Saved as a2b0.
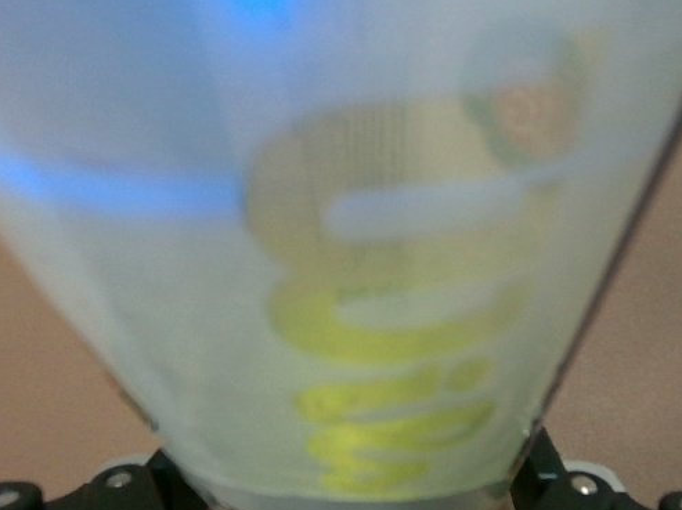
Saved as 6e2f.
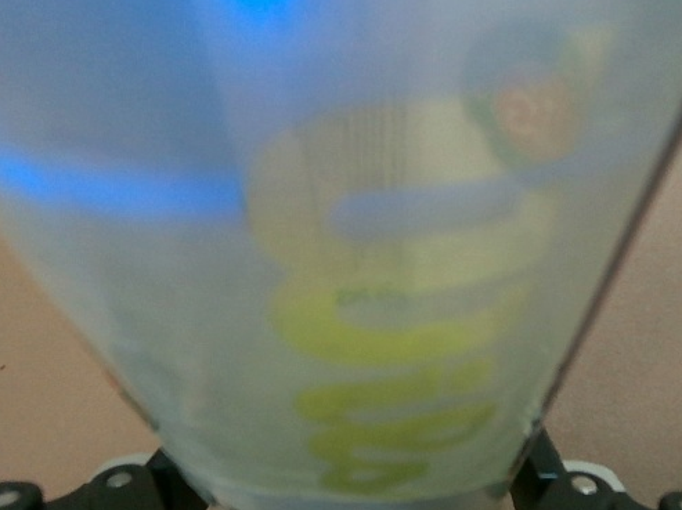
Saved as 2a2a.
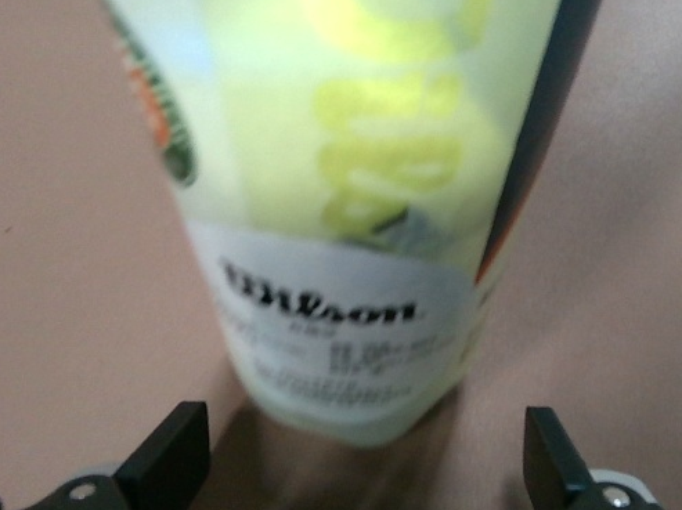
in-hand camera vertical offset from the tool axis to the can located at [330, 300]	6cm up
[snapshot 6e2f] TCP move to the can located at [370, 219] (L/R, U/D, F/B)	0cm to the right / 7cm up / 0cm forward
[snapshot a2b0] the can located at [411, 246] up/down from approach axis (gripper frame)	7cm up
